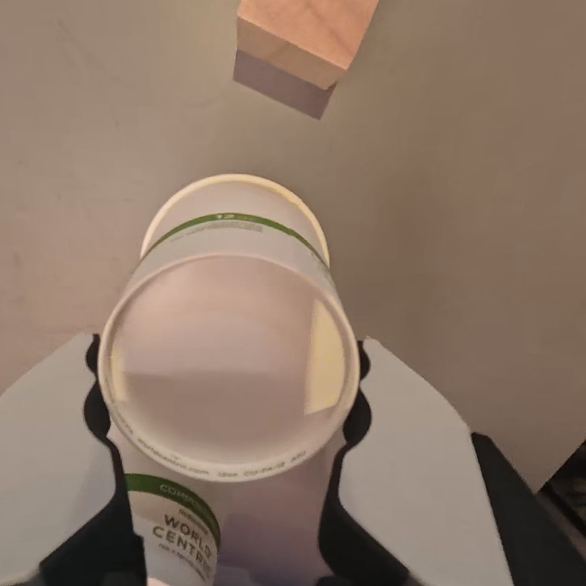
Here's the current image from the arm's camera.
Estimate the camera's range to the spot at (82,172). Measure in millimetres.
179 mm
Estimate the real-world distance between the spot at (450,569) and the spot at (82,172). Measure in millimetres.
192 mm
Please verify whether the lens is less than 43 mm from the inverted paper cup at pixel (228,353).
no
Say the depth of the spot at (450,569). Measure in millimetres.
60 mm
